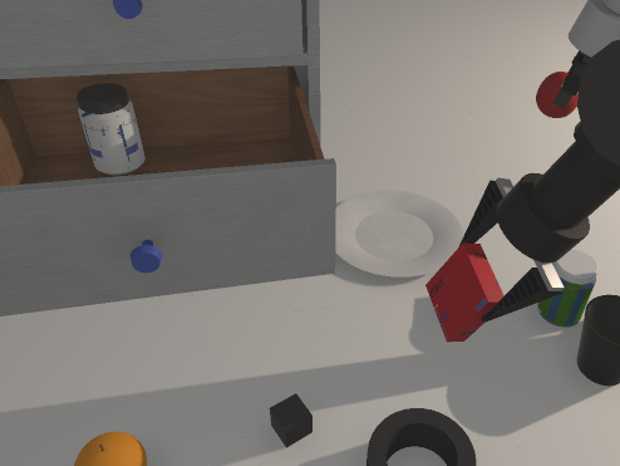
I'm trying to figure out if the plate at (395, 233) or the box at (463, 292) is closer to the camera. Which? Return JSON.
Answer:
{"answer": "box"}
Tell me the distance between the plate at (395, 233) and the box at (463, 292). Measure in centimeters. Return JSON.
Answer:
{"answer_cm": 34.0}
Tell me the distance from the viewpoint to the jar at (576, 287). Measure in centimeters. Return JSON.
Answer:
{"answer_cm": 72.2}
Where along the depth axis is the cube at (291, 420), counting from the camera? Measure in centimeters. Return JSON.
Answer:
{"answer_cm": 64.2}
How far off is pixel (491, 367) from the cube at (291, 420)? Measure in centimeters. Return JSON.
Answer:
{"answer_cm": 27.4}
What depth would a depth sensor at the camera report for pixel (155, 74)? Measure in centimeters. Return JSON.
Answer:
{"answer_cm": 76.5}
